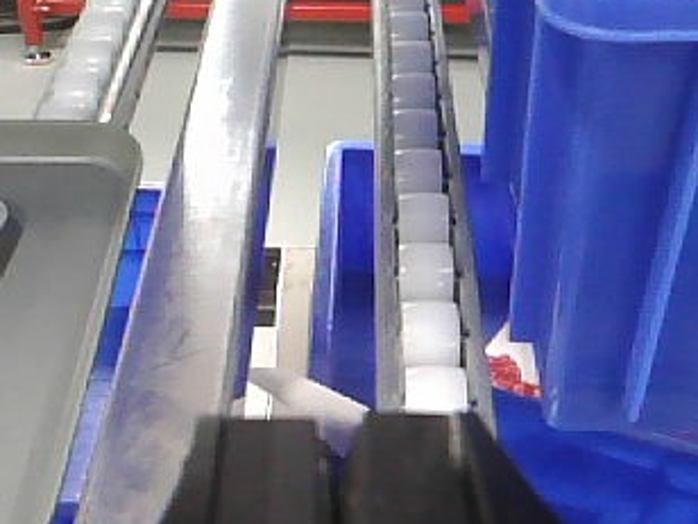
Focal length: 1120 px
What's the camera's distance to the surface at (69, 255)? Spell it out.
forty-three centimetres
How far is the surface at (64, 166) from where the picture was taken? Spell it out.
forty-nine centimetres
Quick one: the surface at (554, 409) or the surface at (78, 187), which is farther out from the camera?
the surface at (78, 187)
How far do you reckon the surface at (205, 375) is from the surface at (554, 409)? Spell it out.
twelve centimetres
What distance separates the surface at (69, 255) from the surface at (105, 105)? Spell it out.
fourteen centimetres
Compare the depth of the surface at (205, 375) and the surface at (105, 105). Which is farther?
the surface at (105, 105)
